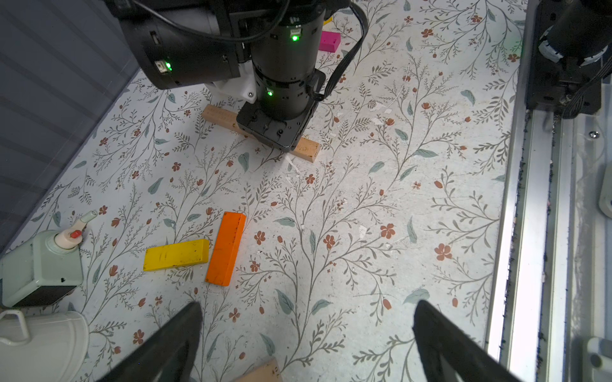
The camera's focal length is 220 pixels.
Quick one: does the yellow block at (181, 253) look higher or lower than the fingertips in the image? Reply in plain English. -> In the image, the yellow block at (181, 253) appears higher than the fingertips.
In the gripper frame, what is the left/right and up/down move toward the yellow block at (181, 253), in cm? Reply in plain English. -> The sideways and vertical offset from the gripper's axis to the yellow block at (181, 253) is 17 centimetres left and 12 centimetres down.
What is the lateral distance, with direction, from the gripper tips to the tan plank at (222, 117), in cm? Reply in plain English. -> The TCP must translate sideways to align with the tan plank at (222, 117), by 14 centimetres left.
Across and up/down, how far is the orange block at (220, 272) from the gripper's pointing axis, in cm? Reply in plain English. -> To center the orange block at (220, 272) on the tool axis, the gripper moves 11 centimetres left and 12 centimetres down.
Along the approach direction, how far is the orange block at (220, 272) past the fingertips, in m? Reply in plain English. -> The fingertips would draw level with the orange block at (220, 272) after a forward move of 0.14 metres.
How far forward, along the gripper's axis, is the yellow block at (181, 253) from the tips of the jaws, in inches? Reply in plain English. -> The approach depth from the fingertips to the yellow block at (181, 253) is about 6 inches.
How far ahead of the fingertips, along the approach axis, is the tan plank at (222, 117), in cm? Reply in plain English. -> The gripper's remaining advance to be level with the tan plank at (222, 117) is 31 centimetres.
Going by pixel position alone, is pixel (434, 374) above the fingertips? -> No.
